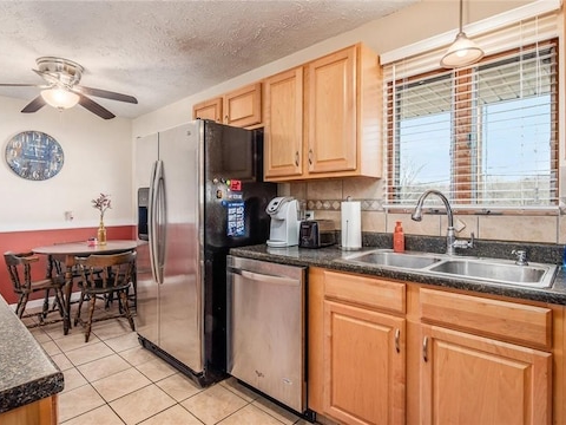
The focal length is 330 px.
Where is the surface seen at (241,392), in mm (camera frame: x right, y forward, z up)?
(-279, 2145, -1164)

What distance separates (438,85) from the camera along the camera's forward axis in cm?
215

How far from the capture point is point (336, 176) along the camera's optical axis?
2.17m

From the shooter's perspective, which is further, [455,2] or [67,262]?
[67,262]

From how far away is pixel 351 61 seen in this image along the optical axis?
206 centimetres

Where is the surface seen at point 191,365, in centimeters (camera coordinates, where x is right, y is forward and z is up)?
(-62, 220, -103)

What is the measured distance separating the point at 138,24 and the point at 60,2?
46 cm

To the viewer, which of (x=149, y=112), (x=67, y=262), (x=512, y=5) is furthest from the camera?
(x=149, y=112)

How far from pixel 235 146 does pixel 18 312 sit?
110 inches

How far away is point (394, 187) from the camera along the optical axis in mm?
2288

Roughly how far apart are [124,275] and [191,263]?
1270 millimetres

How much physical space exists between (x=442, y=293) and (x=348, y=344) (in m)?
0.53

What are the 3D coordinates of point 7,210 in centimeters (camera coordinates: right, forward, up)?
(-306, 343, 2)

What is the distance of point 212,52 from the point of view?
8.74ft

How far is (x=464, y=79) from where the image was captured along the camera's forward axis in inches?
80.7

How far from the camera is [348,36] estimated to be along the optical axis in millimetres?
2454

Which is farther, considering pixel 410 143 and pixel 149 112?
pixel 149 112

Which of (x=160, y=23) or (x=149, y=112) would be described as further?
(x=149, y=112)

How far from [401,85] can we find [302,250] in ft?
4.08

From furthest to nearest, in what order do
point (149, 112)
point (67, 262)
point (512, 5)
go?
point (149, 112)
point (67, 262)
point (512, 5)

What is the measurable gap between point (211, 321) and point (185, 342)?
0.89 ft

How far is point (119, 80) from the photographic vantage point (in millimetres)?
3145

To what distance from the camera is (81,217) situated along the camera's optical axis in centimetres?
399
